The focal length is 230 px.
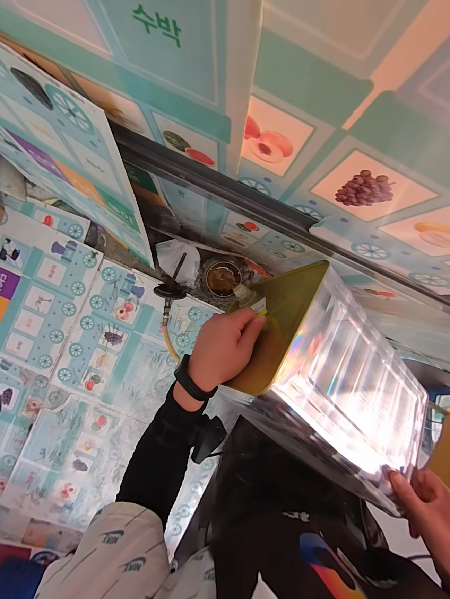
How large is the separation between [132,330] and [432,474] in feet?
2.24

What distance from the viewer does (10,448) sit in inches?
25.87

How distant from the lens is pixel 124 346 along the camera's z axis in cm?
64.1

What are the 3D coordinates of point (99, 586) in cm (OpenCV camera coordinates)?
(-12.1, 27.7, 21.7)

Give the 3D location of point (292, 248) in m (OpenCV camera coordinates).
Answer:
(0.111, -0.084, 0.372)

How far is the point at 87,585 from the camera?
21.5 cm

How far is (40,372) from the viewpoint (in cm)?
64.1

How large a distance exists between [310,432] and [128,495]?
11.26 inches

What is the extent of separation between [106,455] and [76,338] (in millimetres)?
360

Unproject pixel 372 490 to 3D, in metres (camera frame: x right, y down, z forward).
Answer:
(0.214, 0.278, 0.327)

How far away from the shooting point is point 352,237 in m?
0.24

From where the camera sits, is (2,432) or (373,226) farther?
(2,432)

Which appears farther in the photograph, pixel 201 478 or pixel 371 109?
pixel 201 478

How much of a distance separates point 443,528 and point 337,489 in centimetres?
16.5

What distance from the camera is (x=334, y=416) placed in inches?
11.63

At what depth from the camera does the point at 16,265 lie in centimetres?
61.3

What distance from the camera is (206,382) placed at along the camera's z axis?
297mm

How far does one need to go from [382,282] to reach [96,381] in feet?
2.38

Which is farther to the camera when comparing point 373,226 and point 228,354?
point 228,354

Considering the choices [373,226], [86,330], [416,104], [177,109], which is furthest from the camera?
[86,330]

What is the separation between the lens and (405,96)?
0.09 meters

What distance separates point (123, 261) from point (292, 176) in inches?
21.69

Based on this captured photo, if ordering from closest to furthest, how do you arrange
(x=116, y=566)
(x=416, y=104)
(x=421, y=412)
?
(x=416, y=104)
(x=116, y=566)
(x=421, y=412)
